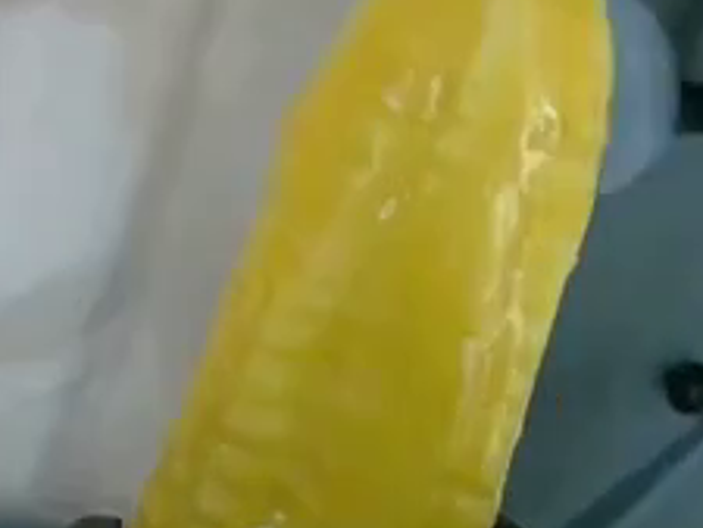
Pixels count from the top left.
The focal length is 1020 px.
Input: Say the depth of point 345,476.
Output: It's about 3 inches away.
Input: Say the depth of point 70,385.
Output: It's about 10 inches away.
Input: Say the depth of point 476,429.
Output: It's about 4 inches away.
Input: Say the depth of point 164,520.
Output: It's about 4 inches away.
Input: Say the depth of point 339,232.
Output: It's about 3 inches away.
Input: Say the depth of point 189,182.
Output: It's about 10 inches away.
